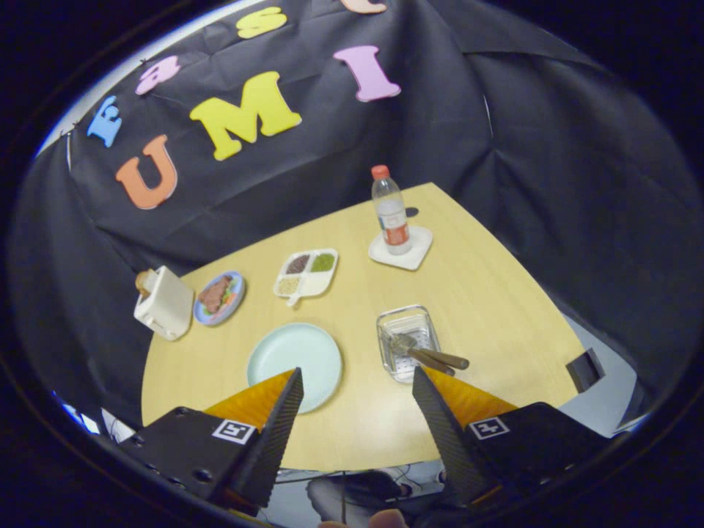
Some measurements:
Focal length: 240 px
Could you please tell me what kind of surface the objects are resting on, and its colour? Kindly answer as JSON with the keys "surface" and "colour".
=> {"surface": "table", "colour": "light wood"}
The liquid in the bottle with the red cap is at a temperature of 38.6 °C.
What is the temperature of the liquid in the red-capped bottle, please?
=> 38.6 °C
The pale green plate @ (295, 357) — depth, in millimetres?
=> 410
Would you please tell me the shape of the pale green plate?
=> Round
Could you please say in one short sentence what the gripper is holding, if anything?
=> The gripper isn't holding anything.
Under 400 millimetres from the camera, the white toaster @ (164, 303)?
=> No
